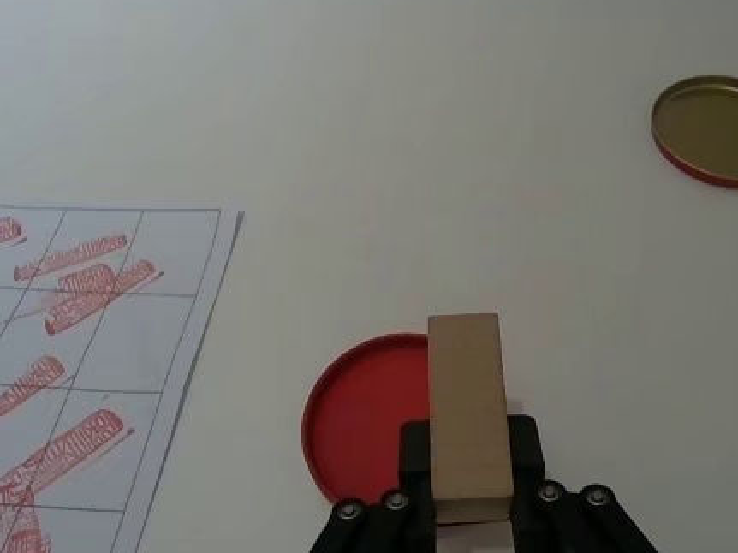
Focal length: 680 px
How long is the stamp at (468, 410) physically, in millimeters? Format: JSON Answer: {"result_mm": 50}
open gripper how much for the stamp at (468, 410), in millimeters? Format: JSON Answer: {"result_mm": 19}
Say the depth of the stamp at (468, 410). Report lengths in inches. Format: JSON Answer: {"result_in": 6.5}
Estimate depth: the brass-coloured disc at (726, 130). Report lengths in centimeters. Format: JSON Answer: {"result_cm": 30.1}
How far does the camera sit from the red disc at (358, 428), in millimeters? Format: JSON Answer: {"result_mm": 219}
